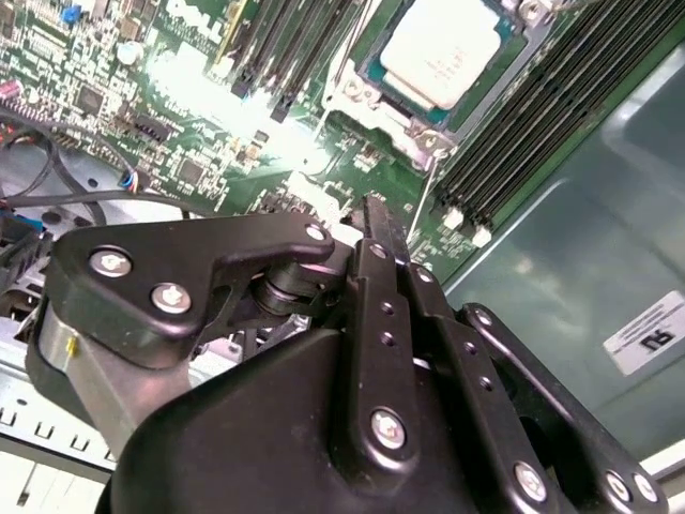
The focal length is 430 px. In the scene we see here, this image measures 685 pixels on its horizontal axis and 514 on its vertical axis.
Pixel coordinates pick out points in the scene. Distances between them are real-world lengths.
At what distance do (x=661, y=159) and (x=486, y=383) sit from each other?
0.494ft

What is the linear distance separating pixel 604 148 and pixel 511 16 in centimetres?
7.9

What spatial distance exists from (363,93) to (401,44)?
28mm

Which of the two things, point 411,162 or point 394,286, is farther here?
point 411,162

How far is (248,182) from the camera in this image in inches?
9.24

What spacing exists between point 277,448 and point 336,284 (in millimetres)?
60

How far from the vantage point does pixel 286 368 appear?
77 mm

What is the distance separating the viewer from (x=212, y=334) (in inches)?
3.91

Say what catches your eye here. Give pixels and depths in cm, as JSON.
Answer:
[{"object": "cpu", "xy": [439, 48], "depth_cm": 18.9}]

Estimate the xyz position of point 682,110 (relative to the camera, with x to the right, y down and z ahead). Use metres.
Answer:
(0.146, -0.061, 0.180)

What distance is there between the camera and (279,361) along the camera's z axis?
0.255ft

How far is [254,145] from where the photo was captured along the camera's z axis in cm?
22.2

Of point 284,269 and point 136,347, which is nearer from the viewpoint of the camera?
point 136,347

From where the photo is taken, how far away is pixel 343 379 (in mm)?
76

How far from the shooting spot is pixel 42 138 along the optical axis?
21.8 cm

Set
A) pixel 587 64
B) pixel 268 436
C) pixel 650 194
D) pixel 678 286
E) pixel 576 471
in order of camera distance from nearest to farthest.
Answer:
pixel 268 436
pixel 576 471
pixel 678 286
pixel 650 194
pixel 587 64

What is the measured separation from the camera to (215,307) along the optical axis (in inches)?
3.91

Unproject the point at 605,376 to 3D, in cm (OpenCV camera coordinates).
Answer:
(9.4, 4.4, 15.0)
